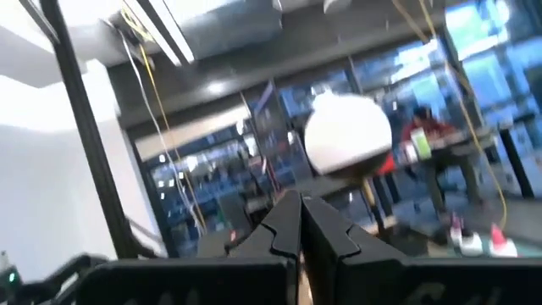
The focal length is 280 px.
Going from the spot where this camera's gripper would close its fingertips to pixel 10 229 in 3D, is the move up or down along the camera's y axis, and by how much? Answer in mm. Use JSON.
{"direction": "down", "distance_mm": 568}

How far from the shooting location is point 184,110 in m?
3.598

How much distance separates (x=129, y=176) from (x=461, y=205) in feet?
12.622

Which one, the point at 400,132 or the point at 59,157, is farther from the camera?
the point at 400,132

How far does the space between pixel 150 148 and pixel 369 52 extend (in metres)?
3.081

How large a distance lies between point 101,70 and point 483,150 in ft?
15.097

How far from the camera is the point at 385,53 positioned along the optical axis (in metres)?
3.393

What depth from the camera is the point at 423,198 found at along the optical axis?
10.623ft

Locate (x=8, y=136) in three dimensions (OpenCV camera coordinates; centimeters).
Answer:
(-224.6, -14.0, 228.7)

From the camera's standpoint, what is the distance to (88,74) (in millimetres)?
3169

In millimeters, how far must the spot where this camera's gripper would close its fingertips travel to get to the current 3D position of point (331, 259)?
45

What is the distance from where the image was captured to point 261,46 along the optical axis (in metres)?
3.418

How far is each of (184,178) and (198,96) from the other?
1.099m

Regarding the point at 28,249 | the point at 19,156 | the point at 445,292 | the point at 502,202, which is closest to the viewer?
the point at 445,292

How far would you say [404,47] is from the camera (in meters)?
3.376

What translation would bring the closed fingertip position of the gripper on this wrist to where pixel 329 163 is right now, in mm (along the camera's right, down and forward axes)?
(108, 2, 489)

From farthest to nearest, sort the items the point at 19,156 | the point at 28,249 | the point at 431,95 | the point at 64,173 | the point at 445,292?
the point at 431,95 → the point at 64,173 → the point at 19,156 → the point at 28,249 → the point at 445,292

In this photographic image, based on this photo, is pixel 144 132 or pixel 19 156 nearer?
pixel 19 156

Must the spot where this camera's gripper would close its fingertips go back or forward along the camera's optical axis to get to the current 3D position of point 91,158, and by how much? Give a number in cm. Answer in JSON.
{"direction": "forward", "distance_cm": 56.6}

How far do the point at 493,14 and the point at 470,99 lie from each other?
3.333 feet

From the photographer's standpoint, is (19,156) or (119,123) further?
(119,123)

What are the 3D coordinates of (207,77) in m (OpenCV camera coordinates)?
(-0.856, -0.960, 3.463)

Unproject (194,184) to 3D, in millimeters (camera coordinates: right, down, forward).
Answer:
(-1083, 411, 3657)

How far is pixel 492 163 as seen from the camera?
3073mm

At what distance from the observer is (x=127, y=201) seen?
3.126 metres

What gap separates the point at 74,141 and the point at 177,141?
1.179 metres

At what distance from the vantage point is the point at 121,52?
3.126 metres
